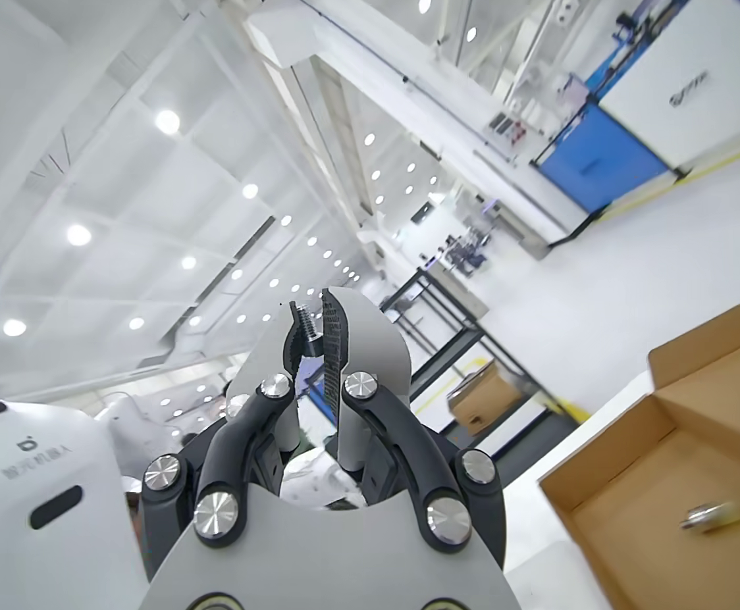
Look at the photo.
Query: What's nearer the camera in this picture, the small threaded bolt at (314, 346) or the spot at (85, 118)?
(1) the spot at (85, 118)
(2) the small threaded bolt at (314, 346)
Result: 2
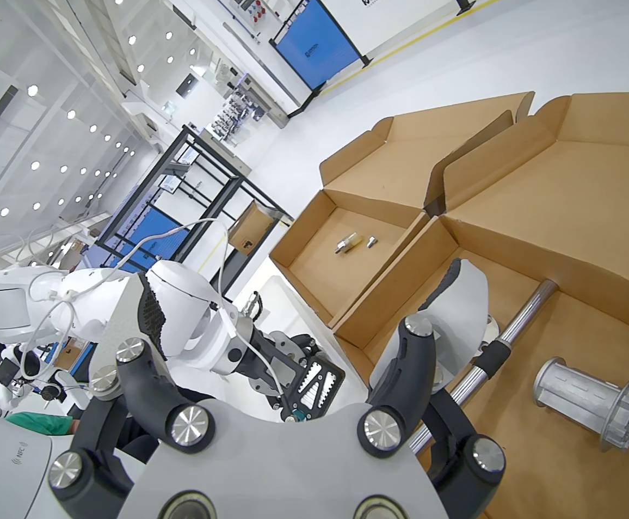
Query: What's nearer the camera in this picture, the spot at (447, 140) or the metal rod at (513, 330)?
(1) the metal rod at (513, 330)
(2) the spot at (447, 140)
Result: 1
